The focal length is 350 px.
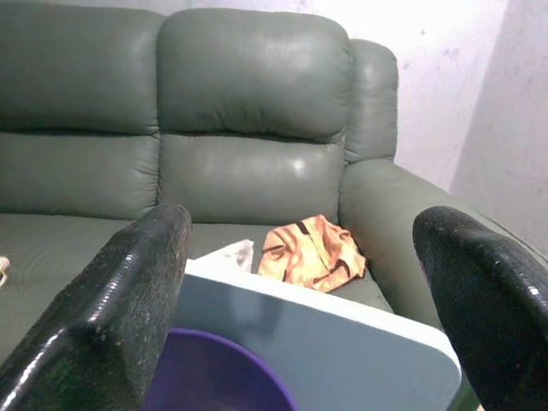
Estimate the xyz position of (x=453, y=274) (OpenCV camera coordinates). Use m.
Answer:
(0.041, 0.017, 0.080)

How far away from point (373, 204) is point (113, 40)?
81.9cm

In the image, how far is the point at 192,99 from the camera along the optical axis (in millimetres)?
950

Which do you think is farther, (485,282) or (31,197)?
(31,197)

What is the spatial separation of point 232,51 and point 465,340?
96.1 cm

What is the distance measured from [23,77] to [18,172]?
10.15 inches

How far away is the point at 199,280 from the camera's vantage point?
0.400 m

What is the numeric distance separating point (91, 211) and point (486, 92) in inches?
52.46

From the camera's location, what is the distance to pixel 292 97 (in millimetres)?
941

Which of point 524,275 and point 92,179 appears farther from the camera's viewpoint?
point 92,179

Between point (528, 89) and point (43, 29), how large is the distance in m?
1.381

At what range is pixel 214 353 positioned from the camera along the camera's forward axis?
38.6cm

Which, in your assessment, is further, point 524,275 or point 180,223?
point 180,223

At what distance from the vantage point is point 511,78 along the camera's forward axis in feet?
3.563

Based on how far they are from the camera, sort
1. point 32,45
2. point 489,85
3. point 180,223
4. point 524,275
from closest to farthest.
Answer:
point 524,275 < point 180,223 < point 32,45 < point 489,85

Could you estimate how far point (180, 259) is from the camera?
0.088 meters

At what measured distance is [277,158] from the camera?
0.977 m

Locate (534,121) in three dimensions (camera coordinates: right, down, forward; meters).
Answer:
(0.744, -0.227, 0.984)

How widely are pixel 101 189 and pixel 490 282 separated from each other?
103.4 centimetres

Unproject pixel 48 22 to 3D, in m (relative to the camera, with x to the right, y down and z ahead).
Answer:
(-0.615, -0.488, 0.951)

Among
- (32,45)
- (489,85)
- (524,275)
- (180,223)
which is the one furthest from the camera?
(489,85)

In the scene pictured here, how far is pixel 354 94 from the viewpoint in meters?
1.013

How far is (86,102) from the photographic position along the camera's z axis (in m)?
0.950
